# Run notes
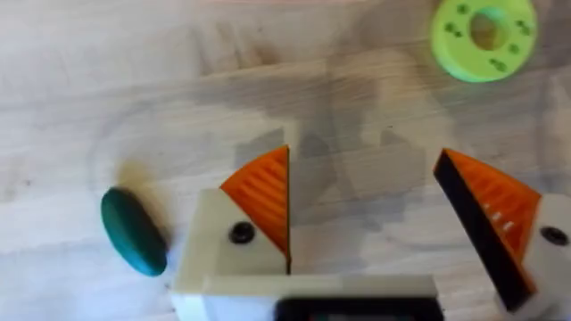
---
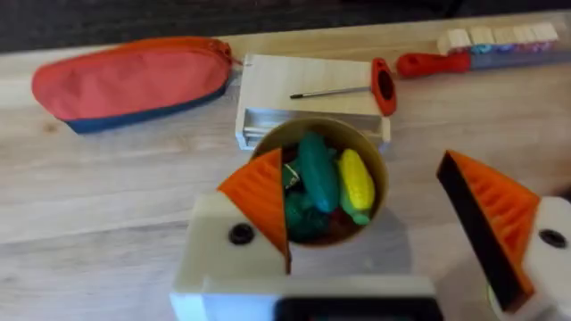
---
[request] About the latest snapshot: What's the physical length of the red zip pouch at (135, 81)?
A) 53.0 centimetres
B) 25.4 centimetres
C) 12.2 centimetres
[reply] B)
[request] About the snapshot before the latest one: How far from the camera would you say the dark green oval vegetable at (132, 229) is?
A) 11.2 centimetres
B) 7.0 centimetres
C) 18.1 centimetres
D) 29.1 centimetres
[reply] D)
